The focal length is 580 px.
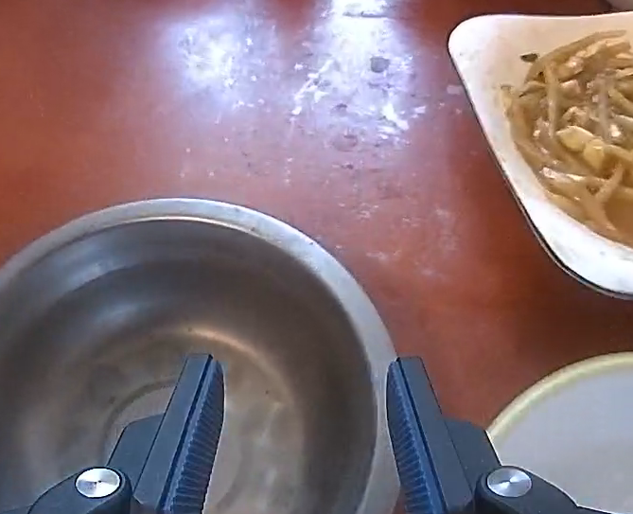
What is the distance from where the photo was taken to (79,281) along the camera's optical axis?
19.2 centimetres

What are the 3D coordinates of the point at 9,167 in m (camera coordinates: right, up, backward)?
(-0.159, 0.045, -0.271)

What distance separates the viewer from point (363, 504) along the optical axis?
0.14 m

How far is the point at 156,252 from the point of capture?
0.19 metres

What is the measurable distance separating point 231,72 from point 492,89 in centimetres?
13.9

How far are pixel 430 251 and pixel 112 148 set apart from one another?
0.16 metres

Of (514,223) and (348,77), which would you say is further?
(348,77)

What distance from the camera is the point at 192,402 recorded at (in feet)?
0.34

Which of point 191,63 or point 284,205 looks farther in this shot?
point 191,63

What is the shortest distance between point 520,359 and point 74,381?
0.16m

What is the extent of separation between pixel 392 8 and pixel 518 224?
171 mm

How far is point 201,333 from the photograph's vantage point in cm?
20.2

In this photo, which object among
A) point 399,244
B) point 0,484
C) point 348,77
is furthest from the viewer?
point 348,77

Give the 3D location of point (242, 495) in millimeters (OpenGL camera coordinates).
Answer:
(-24, -78, -179)

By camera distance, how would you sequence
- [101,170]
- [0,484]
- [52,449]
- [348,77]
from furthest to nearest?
[348,77] > [101,170] > [52,449] > [0,484]

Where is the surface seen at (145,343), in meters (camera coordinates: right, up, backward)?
(-0.062, -0.032, -0.206)

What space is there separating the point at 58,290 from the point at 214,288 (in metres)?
0.06

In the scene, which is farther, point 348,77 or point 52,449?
point 348,77

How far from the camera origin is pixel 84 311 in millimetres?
197

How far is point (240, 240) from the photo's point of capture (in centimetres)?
18.6

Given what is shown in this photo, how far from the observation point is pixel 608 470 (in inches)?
5.77

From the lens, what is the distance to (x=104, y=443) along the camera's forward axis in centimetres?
18.9

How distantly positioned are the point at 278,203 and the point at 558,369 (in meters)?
0.13
